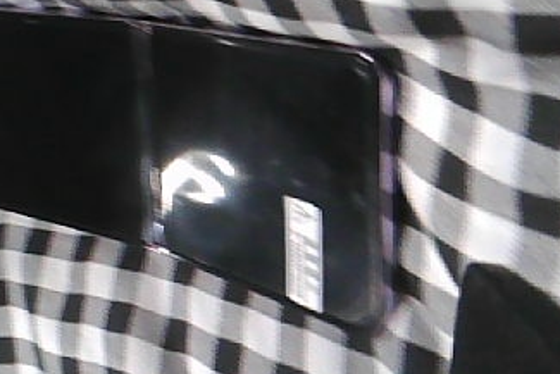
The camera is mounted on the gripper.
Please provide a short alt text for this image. A glossy black device with a small pale label rests on black-and-white checked fabric.
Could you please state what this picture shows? The picture shows a shiny dark device, resembling a folding phone, lying on a black-and-white checked cloth.
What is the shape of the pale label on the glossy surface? A narrow rectangle
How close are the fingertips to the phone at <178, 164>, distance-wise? approx. 4.9 inches
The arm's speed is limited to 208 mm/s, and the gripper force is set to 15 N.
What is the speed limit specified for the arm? 208 mm/s
